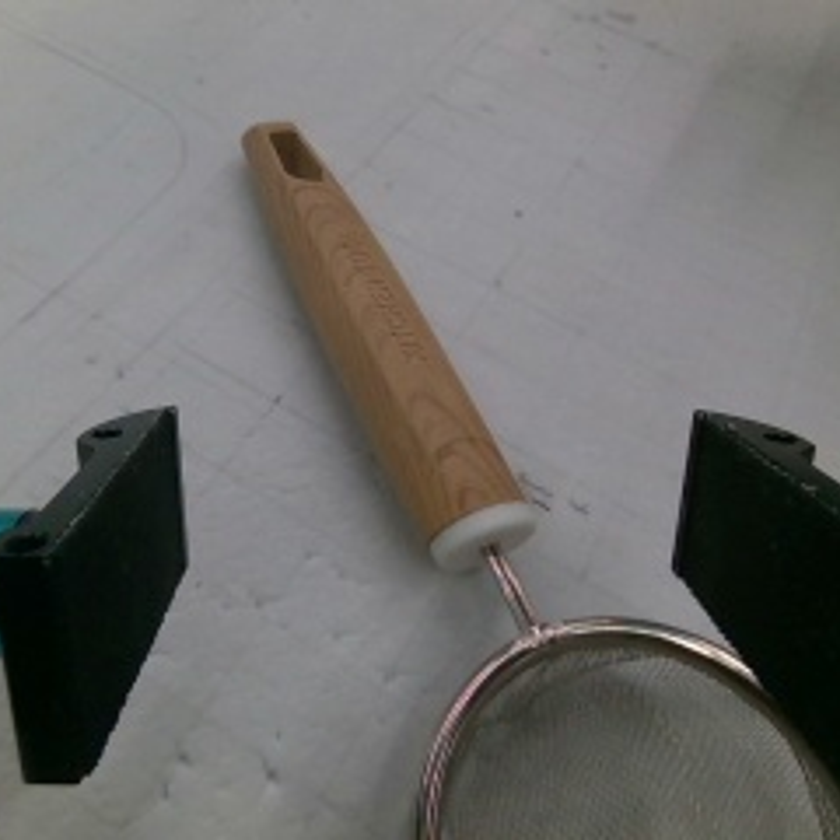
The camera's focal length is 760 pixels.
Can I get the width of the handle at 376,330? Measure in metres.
Approximately 0.021 metres
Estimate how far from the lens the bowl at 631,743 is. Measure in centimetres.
Approximately 13.1 centimetres
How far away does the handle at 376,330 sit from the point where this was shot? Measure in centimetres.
Approximately 15.1 centimetres
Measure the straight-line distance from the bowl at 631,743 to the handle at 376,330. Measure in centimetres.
Approximately 8.8 centimetres
